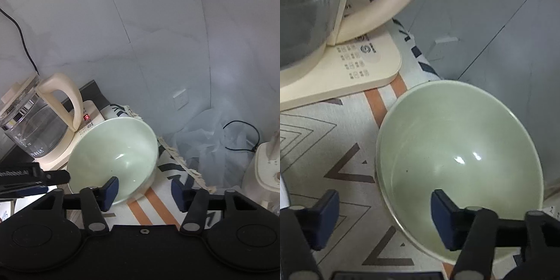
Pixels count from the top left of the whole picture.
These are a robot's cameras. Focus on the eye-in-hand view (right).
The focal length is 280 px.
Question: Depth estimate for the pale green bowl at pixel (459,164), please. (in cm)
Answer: ~26.7 centimeters

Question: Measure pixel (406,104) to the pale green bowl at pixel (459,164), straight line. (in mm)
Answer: ~89 millimeters

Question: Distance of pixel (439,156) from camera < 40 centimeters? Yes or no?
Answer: yes

